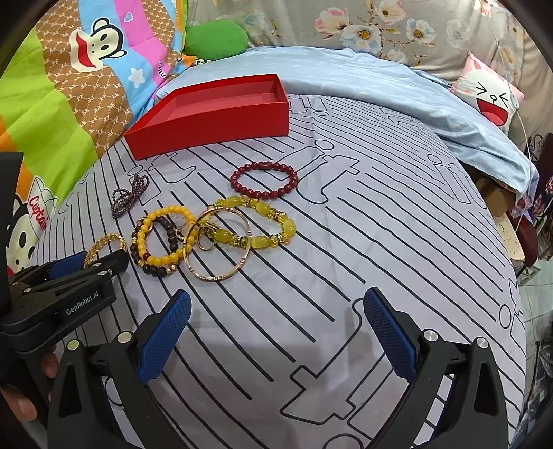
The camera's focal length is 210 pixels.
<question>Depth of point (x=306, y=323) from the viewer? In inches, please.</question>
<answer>5.1 in, roughly.</answer>
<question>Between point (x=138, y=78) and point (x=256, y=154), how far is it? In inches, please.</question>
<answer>I'd say 18.2 in.</answer>
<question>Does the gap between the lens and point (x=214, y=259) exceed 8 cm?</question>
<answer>yep</answer>
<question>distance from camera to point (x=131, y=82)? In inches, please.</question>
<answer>13.2 in, roughly.</answer>
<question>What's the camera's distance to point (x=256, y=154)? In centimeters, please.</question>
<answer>Point (x=256, y=154) sits about 24.6 cm away.</answer>
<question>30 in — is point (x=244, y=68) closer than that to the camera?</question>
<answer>yep</answer>
